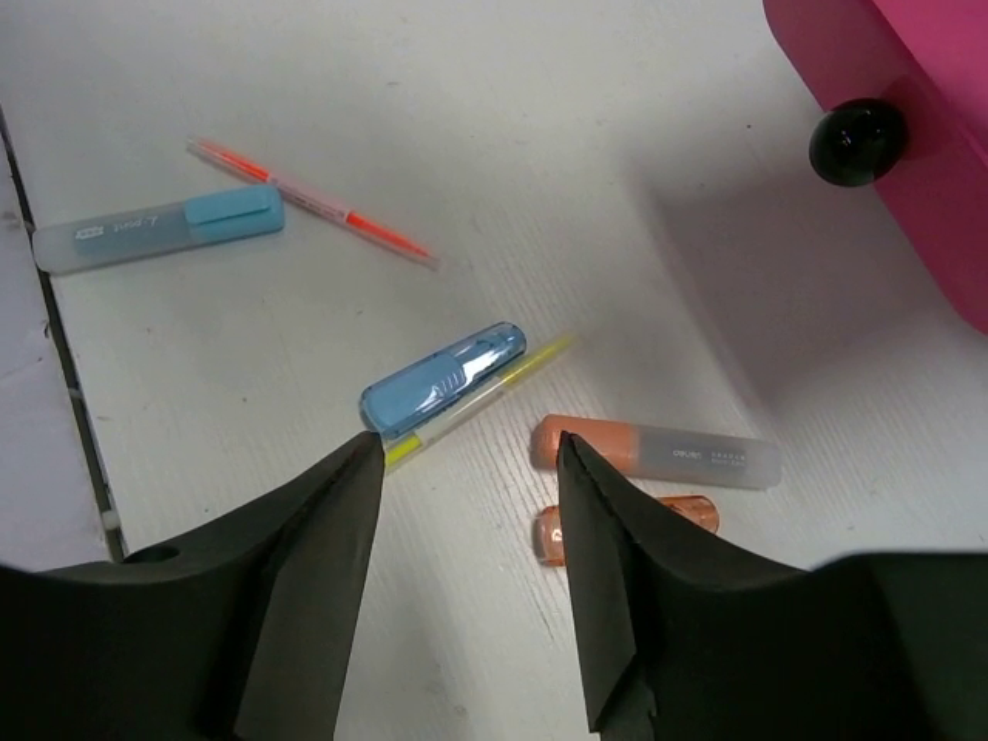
The lateral offset of the black knob at (859, 139) from the gripper fingertips is 134mm right.
Depth-wise, along the approach, the black knob at (859, 139) lies in front of the fingers by 117mm.
